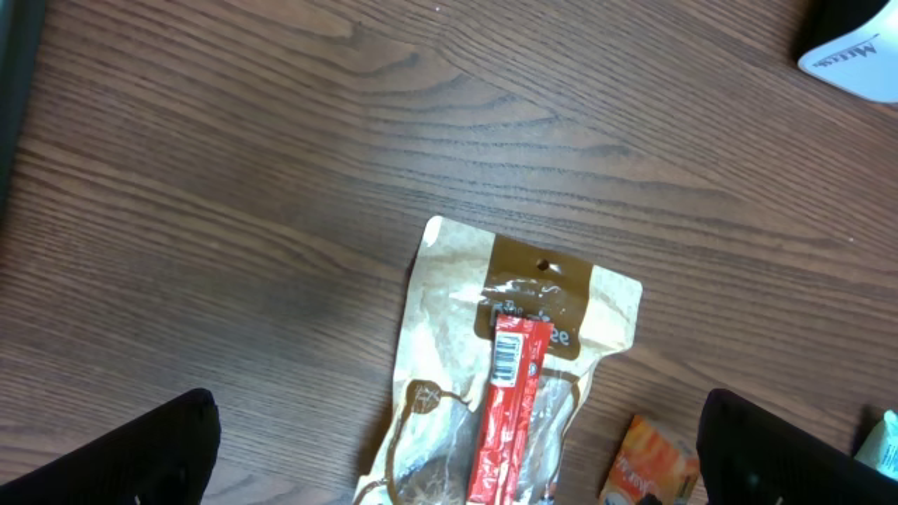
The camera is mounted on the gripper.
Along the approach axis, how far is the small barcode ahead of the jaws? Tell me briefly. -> Approx. 5.5 inches.
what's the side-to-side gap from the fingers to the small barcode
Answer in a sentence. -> That's 1.3 inches right.
